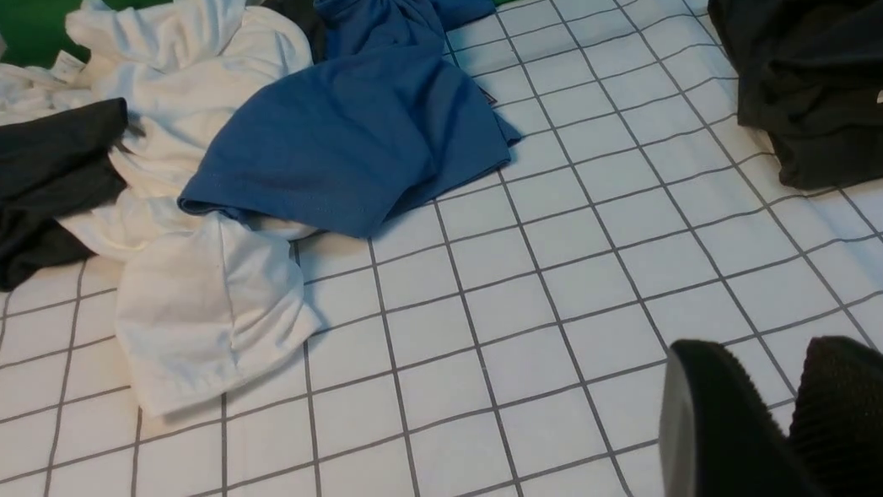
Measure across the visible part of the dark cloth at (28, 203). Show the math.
Actual size: about 10.2 cm
Edges: (19, 123), (37, 270)
Apparent size = sqrt((37 - 19)^2 + (270 - 123)^2) = 148 px
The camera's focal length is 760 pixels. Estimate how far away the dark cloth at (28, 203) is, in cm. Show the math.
Depth = focal length * actual size / apparent size = 760 * 10.2 / 148 = 52.4 cm
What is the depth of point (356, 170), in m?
0.492
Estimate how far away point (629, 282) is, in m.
0.444
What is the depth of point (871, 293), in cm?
41.3
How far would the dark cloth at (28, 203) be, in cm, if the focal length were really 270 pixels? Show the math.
Depth = focal length * actual size / apparent size = 270 * 10.2 / 148 = 18.6 cm
